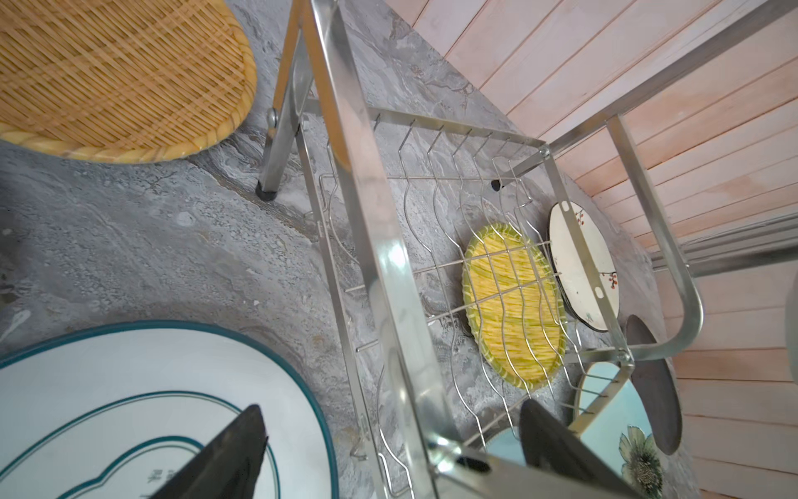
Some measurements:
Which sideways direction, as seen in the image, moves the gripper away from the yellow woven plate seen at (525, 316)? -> Left.
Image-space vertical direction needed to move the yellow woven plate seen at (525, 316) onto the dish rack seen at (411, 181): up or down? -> Up.
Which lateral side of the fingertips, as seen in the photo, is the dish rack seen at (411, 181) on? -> Right.
